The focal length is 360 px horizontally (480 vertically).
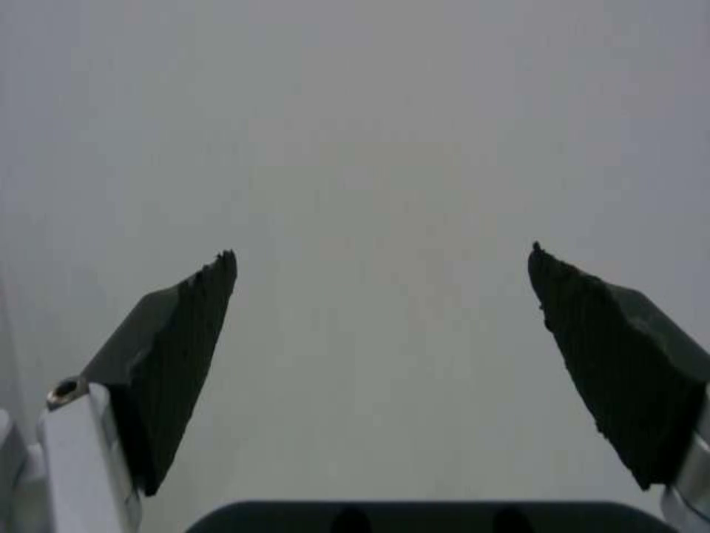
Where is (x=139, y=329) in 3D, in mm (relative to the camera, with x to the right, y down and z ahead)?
(-50, 10, 82)

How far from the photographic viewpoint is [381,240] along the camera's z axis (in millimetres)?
251

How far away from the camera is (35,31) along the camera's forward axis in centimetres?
41.7

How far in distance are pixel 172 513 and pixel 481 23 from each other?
473mm

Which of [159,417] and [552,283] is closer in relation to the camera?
[159,417]

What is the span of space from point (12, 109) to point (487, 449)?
635 millimetres

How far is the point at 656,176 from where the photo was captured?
0.586 ft

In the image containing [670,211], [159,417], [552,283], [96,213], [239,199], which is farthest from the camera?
[96,213]

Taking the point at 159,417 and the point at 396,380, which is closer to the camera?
the point at 159,417

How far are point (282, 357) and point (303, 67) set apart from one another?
0.17 metres

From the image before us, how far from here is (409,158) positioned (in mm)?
234

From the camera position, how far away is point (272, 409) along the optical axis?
0.32m

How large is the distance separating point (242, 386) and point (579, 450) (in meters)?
0.27

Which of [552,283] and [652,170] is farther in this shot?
[652,170]

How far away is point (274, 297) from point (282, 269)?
2.1cm

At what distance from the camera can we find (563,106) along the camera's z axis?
0.19m

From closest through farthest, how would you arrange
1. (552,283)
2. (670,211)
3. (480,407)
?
(552,283), (670,211), (480,407)

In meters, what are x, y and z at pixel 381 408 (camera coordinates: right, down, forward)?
(0.018, 0.075, 0.268)

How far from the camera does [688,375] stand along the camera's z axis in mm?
71

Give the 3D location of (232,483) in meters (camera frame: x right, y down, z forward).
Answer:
(-0.125, 0.157, 0.357)

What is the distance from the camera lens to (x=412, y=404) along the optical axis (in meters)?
0.26

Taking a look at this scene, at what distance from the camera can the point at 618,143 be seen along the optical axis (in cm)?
18.4

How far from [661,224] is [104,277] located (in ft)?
1.67
